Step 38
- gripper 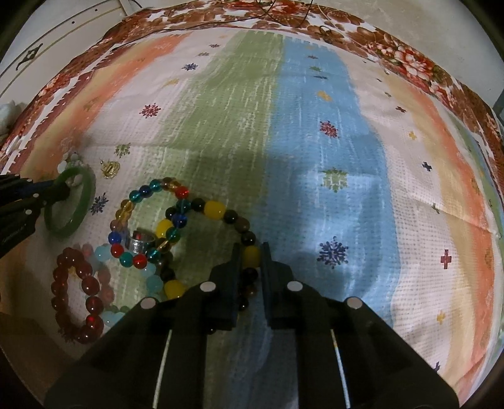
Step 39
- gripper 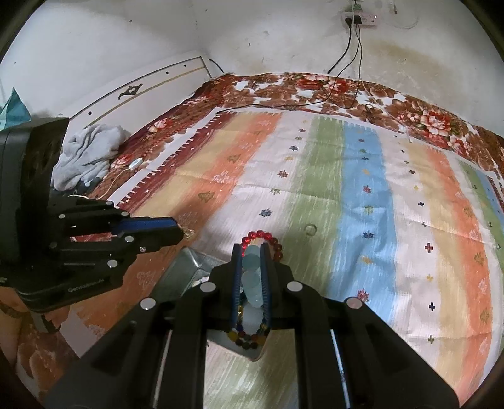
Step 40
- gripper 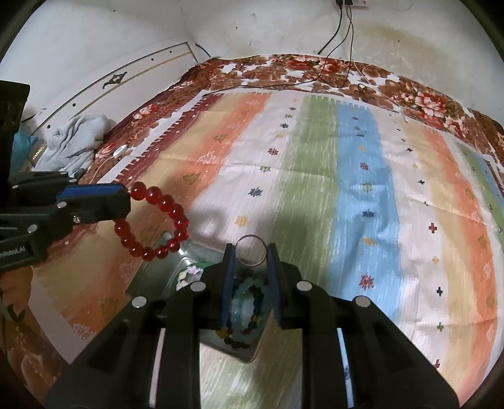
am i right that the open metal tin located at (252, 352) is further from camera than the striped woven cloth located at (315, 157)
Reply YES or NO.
NO
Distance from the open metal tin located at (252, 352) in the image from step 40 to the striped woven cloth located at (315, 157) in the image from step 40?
approx. 34.5 centimeters
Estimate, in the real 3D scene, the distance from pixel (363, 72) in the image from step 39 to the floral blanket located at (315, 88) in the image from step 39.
approx. 29.9 centimeters
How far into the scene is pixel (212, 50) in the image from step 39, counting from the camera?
approx. 96.3 centimeters
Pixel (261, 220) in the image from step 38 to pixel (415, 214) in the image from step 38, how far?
approx. 14.6 centimeters
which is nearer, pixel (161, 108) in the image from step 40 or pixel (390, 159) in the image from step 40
pixel (390, 159) in the image from step 40
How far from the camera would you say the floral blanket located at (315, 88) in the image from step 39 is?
approx. 78.8 centimeters
